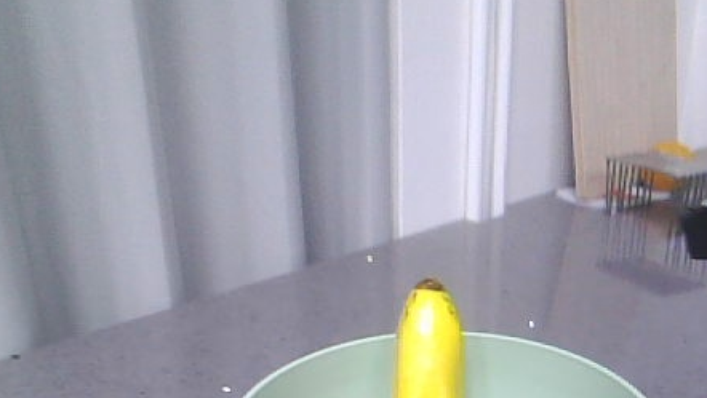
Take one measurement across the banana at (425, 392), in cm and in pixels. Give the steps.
Real size: about 3.7 cm
Edges: (394, 392), (464, 392)
Size in the image = 464 - 394 = 70 px
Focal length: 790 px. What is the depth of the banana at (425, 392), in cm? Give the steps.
Depth = focal length * real size / size in the image = 790 * 3.7 / 70 = 41.8 cm
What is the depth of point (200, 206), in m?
0.719
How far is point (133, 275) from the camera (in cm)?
69.2
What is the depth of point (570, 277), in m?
0.822
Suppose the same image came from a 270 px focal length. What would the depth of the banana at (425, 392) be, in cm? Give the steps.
Depth = focal length * real size / size in the image = 270 * 3.7 / 70 = 14.3 cm
